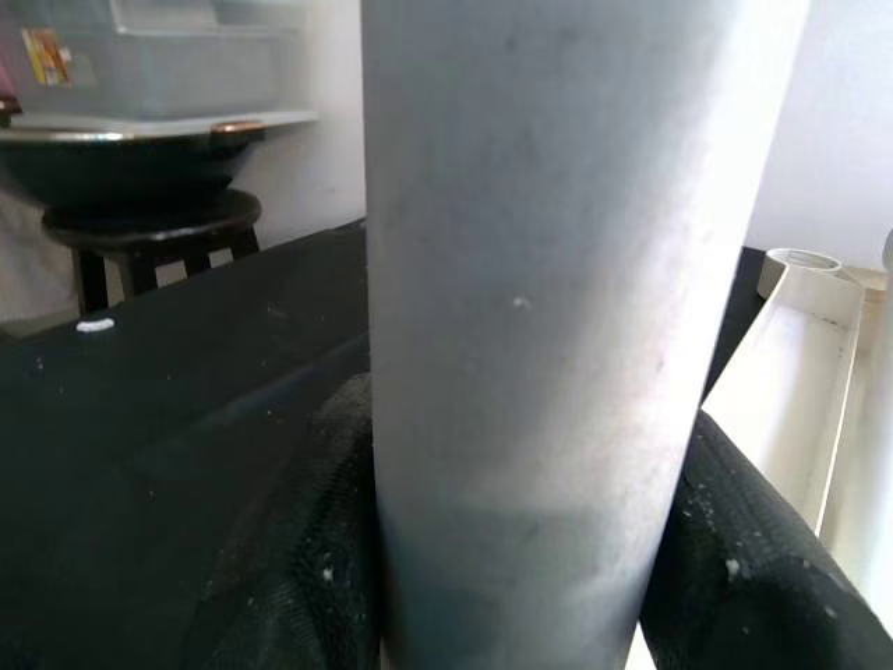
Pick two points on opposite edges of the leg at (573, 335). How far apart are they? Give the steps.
True size ≈ 3.5 cm
Endpoints: (370, 335), (716, 335)
Size in pixels = 716 - 370 = 346 px
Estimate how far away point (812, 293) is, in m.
0.410
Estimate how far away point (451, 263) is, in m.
0.052
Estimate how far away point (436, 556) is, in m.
0.060
